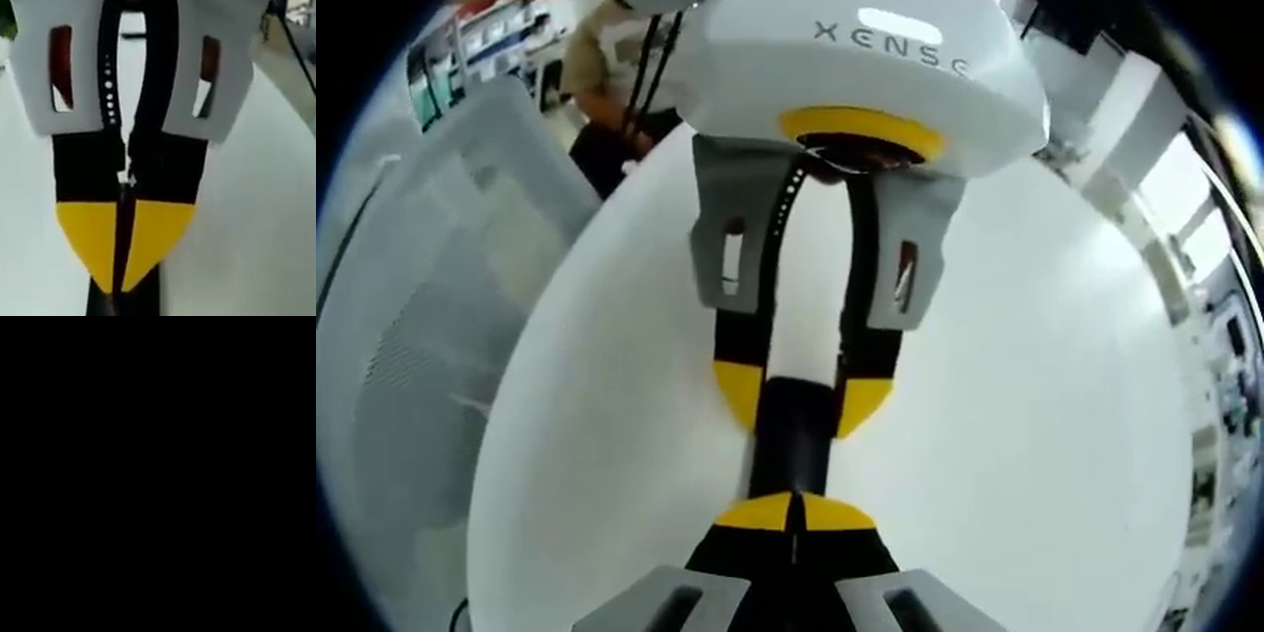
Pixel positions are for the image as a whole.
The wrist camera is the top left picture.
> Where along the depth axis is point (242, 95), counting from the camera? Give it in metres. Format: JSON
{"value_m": 0.09}
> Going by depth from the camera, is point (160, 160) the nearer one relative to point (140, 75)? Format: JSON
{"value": true}
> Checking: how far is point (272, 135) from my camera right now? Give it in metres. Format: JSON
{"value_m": 0.30}
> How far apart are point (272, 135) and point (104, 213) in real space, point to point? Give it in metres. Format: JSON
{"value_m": 0.26}
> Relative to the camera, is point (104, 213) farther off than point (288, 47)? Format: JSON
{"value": false}
